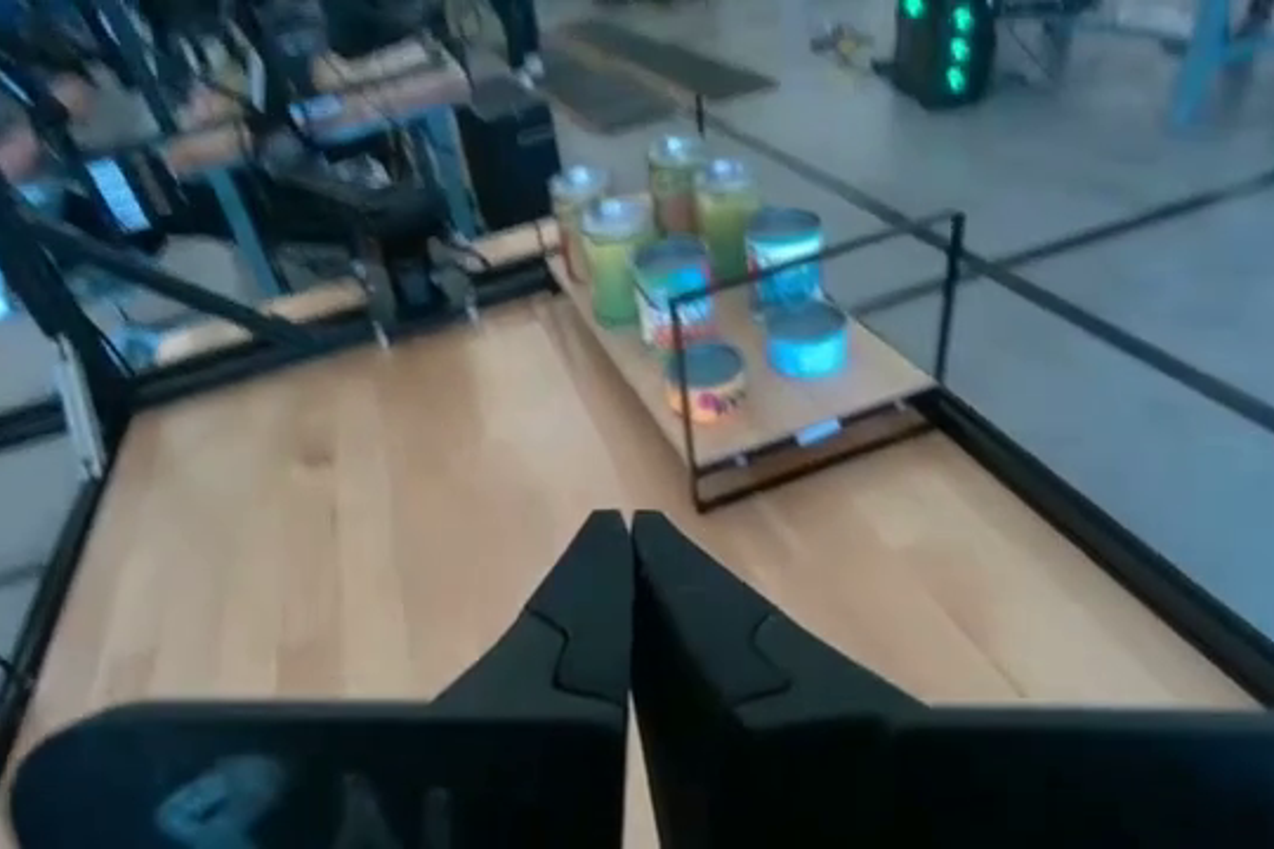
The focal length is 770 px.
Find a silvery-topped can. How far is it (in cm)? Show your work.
Position in the image: (579, 187)
Edges: (563, 256), (583, 166)
Apparent size = √((583 − 563)² + (256 − 166)²) = 92 px
Real size ≈ 9.1 cm
Distance = focal length × real size / apparent size = 770 × 9.1 / 92 = 76.2 cm
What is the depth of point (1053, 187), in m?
2.641
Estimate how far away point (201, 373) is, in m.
0.886
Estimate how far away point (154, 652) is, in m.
0.568
